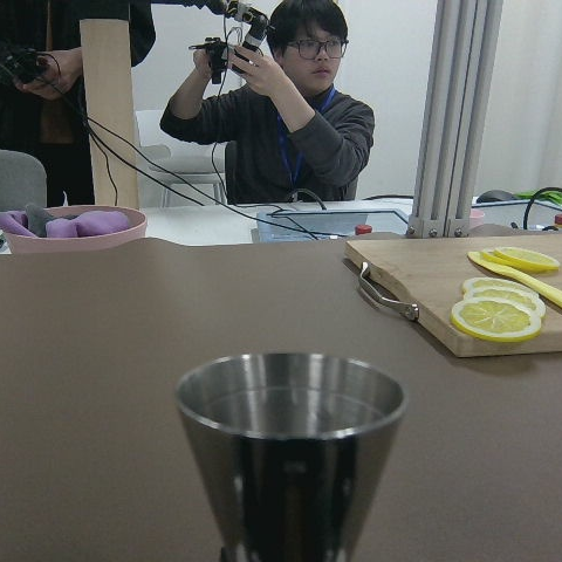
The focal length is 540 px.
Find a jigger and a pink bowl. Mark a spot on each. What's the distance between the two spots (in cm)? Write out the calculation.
Jigger: pixel (269, 450), depth ≈ 10.1 cm
Pink bowl: pixel (137, 217), depth ≈ 81.1 cm
Difference across the image ≈ 20.6 cm
Depth difference = 81.1 − 10.1 = 71.0 cm
Straight-line distance = √(difference across the image² + depth difference²) = √(20.6² + 71.0²) = 73.9 cm
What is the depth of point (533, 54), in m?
2.368
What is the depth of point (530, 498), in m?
0.251
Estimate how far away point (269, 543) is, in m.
0.110
